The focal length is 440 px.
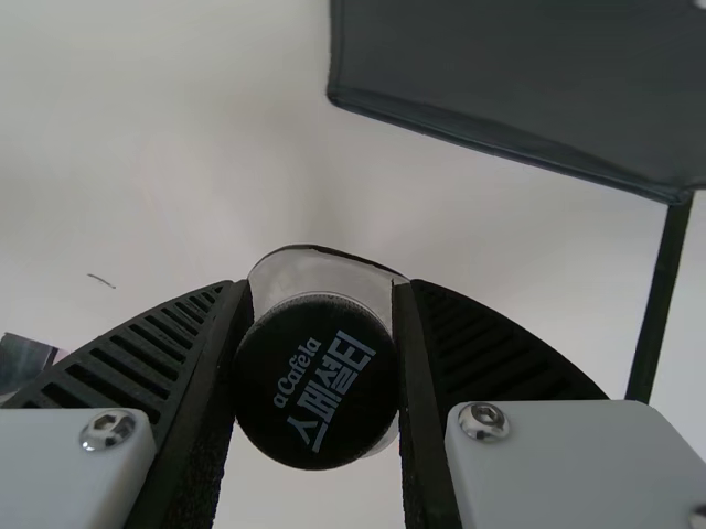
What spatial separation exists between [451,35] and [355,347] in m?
0.197

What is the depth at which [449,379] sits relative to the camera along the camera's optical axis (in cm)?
7.9

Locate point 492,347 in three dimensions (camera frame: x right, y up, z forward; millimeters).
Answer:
(28, -17, 87)

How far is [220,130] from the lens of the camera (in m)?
0.331

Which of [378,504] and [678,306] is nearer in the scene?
[378,504]

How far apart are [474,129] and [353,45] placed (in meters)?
0.107

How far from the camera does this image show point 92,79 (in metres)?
0.331

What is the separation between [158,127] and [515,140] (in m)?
0.268

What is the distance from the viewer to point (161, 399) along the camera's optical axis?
75 mm

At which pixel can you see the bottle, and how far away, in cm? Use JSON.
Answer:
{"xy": [313, 391], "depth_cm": 9.7}

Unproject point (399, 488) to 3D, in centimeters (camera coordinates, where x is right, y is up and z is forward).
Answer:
(3.3, -16.0, 30.6)

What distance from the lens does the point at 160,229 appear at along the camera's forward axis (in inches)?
12.59

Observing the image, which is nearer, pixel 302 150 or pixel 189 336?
pixel 189 336

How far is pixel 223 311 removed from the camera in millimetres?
104

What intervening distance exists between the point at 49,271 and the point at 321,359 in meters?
0.307

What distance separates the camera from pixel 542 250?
333 millimetres

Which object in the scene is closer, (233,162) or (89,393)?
(89,393)

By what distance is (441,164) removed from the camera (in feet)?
1.104
